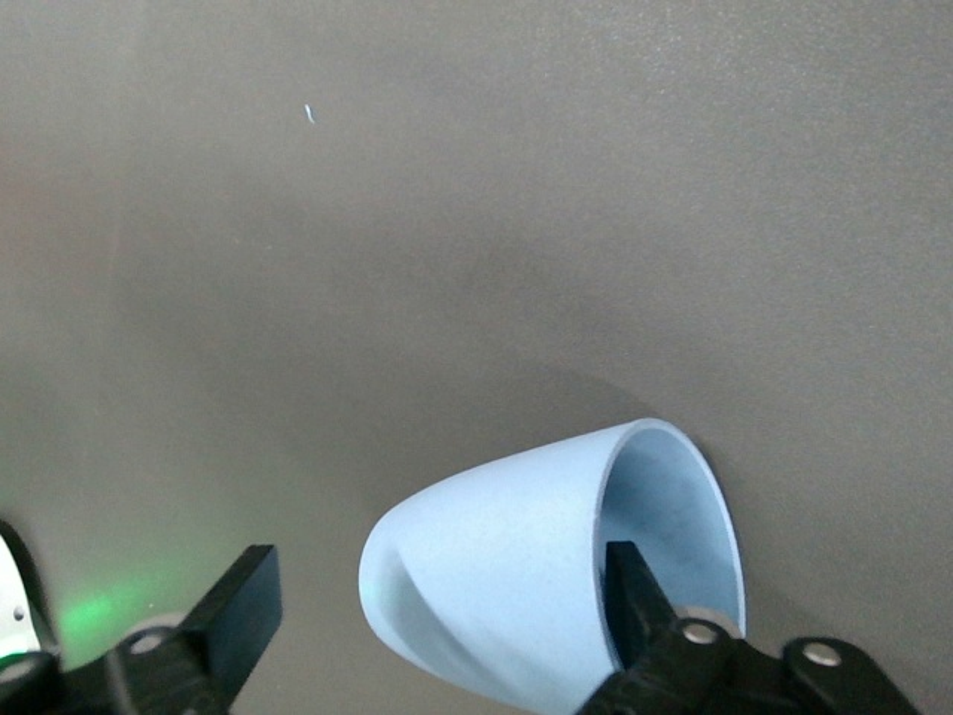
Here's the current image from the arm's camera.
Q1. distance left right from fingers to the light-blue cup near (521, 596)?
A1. About 0.020 m right, I think.

